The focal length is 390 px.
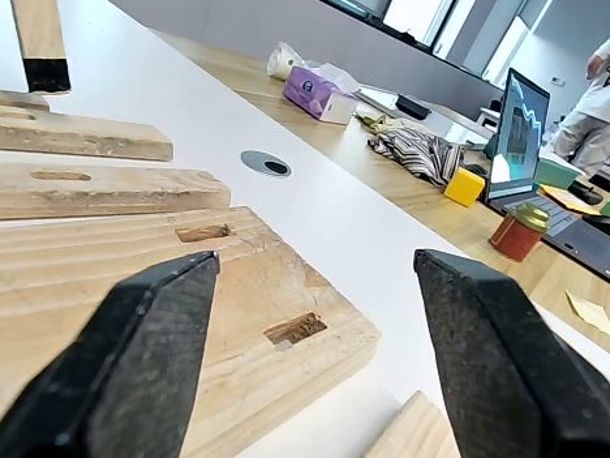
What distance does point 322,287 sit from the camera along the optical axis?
243 mm

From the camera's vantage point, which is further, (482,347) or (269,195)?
(269,195)

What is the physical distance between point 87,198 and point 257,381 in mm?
164

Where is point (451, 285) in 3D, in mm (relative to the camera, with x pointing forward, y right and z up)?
(80, 30, -11)

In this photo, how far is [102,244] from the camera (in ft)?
0.672

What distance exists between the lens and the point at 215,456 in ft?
0.494

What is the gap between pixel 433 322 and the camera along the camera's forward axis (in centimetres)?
9.2

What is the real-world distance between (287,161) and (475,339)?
45.2cm

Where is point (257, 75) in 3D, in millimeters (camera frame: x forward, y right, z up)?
(939, -110, 356)

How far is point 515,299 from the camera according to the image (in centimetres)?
6.8

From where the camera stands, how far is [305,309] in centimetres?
21.9

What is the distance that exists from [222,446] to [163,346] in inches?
4.01

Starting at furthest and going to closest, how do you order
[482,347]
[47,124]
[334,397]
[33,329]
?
1. [47,124]
2. [334,397]
3. [33,329]
4. [482,347]

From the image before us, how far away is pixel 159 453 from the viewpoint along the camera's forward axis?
0.227 ft

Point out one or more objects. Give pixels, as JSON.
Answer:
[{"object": "board", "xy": [81, 316]}]

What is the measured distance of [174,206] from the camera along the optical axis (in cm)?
29.3

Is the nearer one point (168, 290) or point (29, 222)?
point (168, 290)
